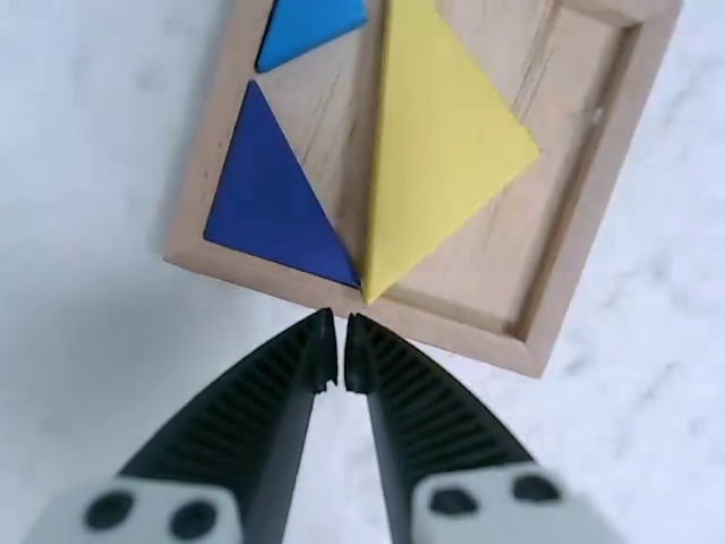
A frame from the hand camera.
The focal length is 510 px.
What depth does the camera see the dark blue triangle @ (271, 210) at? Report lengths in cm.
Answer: ~17.6 centimeters.
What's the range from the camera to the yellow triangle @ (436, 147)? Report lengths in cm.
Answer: ~17.4 centimeters.
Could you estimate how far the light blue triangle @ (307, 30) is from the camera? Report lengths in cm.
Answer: ~17.1 centimeters.
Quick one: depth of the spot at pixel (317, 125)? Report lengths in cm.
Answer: ~17.9 centimeters.
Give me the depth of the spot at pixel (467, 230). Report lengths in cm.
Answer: ~18.3 centimeters.
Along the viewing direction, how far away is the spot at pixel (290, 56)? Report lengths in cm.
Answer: ~17.2 centimeters.
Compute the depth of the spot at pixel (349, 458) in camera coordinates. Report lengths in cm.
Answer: ~19.2 centimeters.
